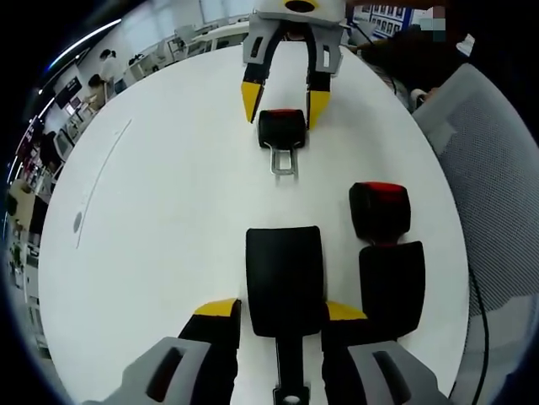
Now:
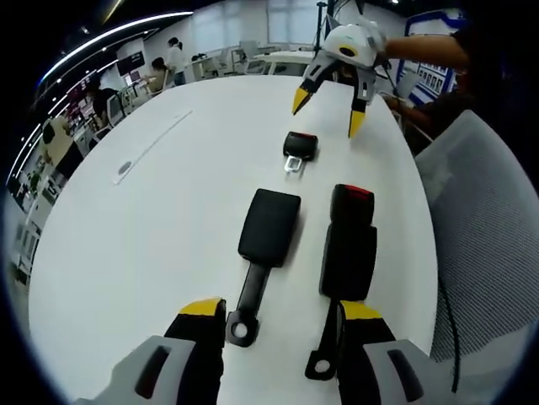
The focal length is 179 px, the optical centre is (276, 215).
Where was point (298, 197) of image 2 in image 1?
[315, 228]
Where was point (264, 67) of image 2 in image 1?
[205, 47]
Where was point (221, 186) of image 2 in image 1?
[191, 223]
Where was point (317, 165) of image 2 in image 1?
[311, 153]
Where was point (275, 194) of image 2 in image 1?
[279, 232]
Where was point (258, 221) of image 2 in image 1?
[270, 286]
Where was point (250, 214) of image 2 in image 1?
[253, 279]
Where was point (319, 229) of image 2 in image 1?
[343, 250]
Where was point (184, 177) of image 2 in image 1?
[141, 222]
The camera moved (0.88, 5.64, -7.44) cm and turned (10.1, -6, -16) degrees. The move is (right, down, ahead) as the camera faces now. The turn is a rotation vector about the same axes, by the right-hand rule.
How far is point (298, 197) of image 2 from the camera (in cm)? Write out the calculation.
In image 1: (315, 228)
Lens distortion: small
Without the rotation = (315, 228) rotated by (-10.1, 6, 16) degrees = (327, 275)
Disparity in y = 275 − 197 = 78 px
Pixels from centre = 275 − 215 = 60 px
Depth = (focal length × move down − pixels from centre × move ahead) / disparity = (179 × 5.64 − 60 × (-7.44)) / 78 = (1009.56 − (-446.4)) / 78 = 1455.96 / 78 = 18.7 cm
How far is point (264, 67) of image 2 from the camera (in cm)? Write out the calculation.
In image 1: (205, 47)
Lens distortion: too large to triangulate
Depth ≈ 204.6 cm
